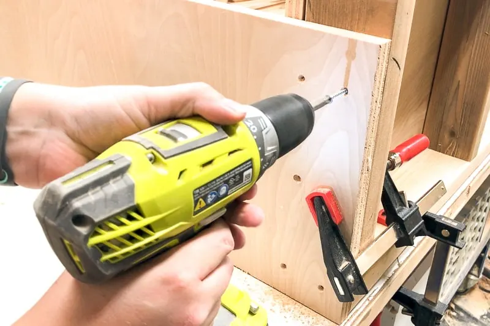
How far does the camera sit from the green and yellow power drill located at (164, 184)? approximately 17.9 in
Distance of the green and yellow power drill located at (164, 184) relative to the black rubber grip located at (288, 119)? approximately 4.9 in
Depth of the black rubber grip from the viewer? approximately 20.7 in
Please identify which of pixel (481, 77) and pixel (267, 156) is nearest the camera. pixel (267, 156)
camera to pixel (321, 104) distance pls approximately 21.7 in
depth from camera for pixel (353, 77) approximately 21.3 in
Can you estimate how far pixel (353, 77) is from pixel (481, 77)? approximately 11.6 in
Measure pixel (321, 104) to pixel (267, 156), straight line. approximately 2.8 in
